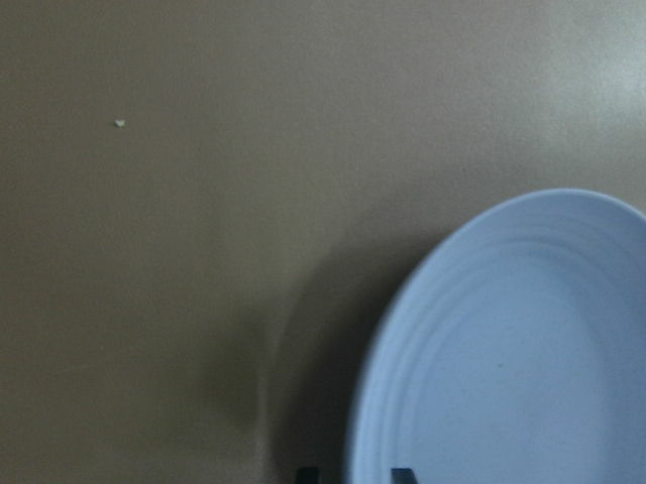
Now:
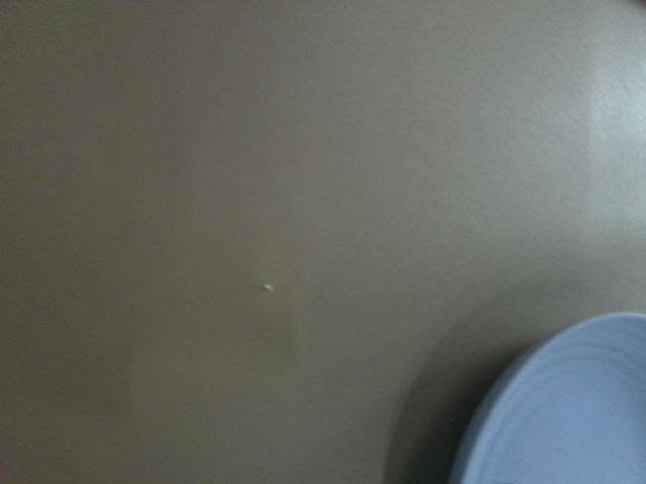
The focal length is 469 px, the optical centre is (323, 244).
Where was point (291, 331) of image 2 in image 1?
[155, 186]
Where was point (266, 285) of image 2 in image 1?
[118, 122]
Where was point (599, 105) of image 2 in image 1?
out of view
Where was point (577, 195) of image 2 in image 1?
[533, 64]
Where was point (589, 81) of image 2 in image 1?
out of view
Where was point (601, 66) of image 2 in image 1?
out of view
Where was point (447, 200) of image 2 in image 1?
[369, 47]
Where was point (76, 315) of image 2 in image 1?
out of view
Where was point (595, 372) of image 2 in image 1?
[552, 271]
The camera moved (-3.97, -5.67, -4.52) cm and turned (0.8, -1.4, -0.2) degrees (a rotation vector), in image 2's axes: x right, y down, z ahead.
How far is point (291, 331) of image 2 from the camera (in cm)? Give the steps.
In image 1: (155, 186)
Lens distortion: small
With the camera's turn undone = (155, 186) rotated by (-0.8, 1.4, 0.2) degrees = (168, 193)
Disparity in y = 193 - 331 = -138 px
Pixels from centre = 193 - 244 = -51 px
Depth = (focal length * move down - pixels from centre * move ahead) / disparity = (469 * (-5.67) - (-51) * (-4.52)) / (-138) = (-2659.23 - 230.52) / (-138) = -2889.75 / (-138) = 20.9 cm
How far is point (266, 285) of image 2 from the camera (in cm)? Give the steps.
In image 1: (118, 122)
Lens distortion: small
With the camera's turn undone = (118, 122) rotated by (-0.8, 1.4, 0.2) degrees = (133, 129)
Disparity in y = 129 - 285 = -156 px
Pixels from centre = 129 - 244 = -115 px
Depth = (focal length * move down - pixels from centre * move ahead) / disparity = (469 * (-5.67) - (-115) * (-4.52)) / (-156) = (-2659.23 - 519.8) / (-156) = -3179.03 / (-156) = 20.4 cm
